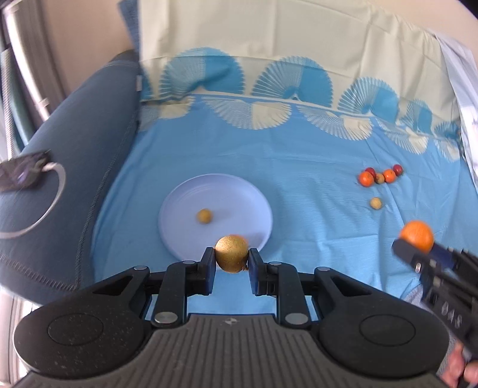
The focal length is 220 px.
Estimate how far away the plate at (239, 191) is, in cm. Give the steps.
Real size ≈ 20.4 cm
Opposite edges: (158, 224), (270, 206)
Apparent size = √((270 − 158)² + (224 − 206)²) = 113 px
Depth = focal length × real size / apparent size = 220 × 20.4 / 113 = 39.7 cm
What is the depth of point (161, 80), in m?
0.57
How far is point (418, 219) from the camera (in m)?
0.42
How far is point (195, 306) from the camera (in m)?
0.32
